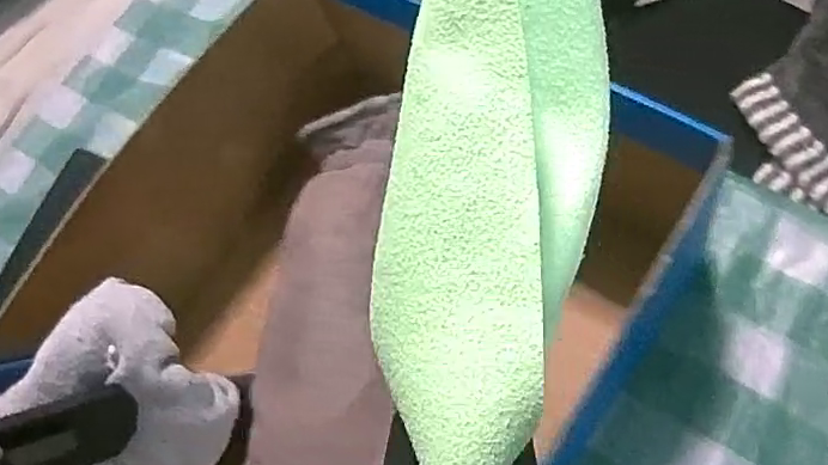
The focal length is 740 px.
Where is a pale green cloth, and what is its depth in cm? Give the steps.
Pixel: (495, 175)
Edge pixels: (374, 257), (568, 290)
Size in pixels = √((568 − 374)² + (290 − 257)²) = 197 px
True size ≈ 2.9 cm
Distance from the camera = focal length × true size / size in pixels = 740 × 2.9 / 197 = 10.9 cm
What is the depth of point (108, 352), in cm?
16.3
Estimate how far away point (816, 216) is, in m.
0.347
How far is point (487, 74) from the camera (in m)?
0.104
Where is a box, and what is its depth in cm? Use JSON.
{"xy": [183, 218], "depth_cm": 36.6}
